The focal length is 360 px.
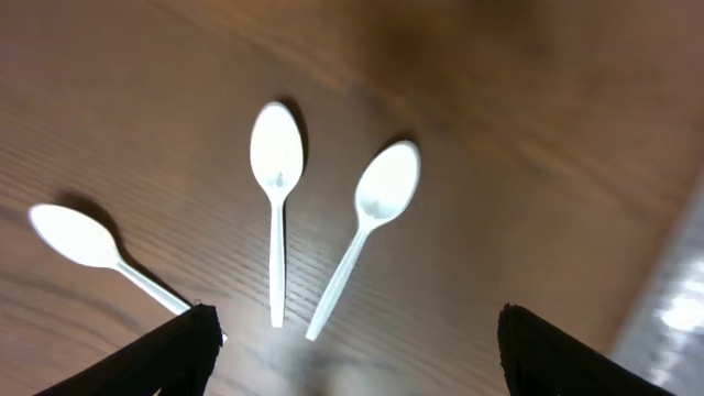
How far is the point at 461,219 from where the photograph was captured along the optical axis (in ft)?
0.868

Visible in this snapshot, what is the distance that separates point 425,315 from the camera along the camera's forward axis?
0.276 meters

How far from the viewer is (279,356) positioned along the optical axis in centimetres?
28.7

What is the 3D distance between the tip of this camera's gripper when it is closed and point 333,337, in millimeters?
202

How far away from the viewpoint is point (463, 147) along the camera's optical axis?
257 mm

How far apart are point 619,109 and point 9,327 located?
0.502 meters

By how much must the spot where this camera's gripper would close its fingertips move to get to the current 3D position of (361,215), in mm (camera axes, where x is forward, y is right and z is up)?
(166, 6, 22)

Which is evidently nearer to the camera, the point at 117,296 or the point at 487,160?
the point at 487,160

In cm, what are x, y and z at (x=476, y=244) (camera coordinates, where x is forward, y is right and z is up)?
(26.7, 9.1, -3.4)

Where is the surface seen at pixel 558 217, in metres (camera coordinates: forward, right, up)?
(0.262, 0.150, -0.014)

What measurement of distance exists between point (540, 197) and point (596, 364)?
8.70 inches

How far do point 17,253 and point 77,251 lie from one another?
56mm

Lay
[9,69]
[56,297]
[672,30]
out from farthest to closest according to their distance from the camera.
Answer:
[56,297]
[9,69]
[672,30]

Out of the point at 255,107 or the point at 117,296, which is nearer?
the point at 255,107

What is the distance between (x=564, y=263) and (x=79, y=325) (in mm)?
388

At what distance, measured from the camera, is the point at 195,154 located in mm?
265

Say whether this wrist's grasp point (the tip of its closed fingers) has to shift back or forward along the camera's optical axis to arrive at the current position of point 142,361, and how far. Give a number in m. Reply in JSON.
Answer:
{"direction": "back", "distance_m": 0.031}

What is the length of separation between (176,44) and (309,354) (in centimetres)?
25.5

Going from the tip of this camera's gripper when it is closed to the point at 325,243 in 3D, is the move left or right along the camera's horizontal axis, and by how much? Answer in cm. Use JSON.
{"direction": "left", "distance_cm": 2.2}

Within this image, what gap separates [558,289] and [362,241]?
0.504 ft

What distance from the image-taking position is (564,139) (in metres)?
0.254

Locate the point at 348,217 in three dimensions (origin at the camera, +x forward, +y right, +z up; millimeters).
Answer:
(267, -5, -14)

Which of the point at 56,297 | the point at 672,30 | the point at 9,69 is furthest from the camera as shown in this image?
the point at 56,297

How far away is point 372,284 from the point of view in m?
0.274

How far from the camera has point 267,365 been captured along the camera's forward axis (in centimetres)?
28.8

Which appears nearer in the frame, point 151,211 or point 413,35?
point 413,35

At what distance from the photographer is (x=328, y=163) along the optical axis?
10.32 inches
